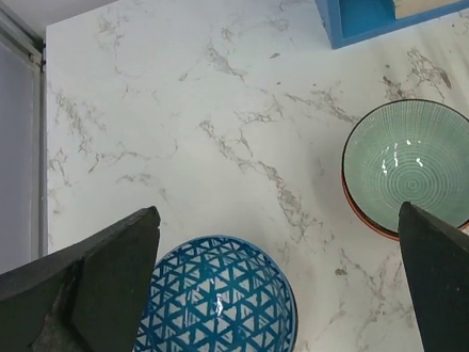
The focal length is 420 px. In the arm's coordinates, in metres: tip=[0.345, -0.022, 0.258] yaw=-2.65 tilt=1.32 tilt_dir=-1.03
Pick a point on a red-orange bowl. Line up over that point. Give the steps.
Red-orange bowl: at (358, 212)
Spot straight below the gripper: (340, 298)
Error right in the image ≈ 0.024 m
Error up in the image ≈ 0.057 m
Image right, in the arm's axes = (cos(yaw), sin(yaw)) = (cos(-2.65), sin(-2.65)) = (-0.882, -0.472)
Image up, in the arm's axes = (-sin(yaw), cos(yaw)) = (0.472, -0.882)
Move = error right × image right + error up × image up = 0.024 × (-0.882, -0.472) + 0.057 × (0.472, -0.882) = (0.006, -0.062) m
Goal = tip + move = (0.345, -0.022) + (0.006, -0.062) = (0.351, -0.084) m
Distance to move = √(0.006² + (-0.062)²) = 0.062 m
Lined up already (within 0.02 m)? 0.062 ≥ 0.02, so no
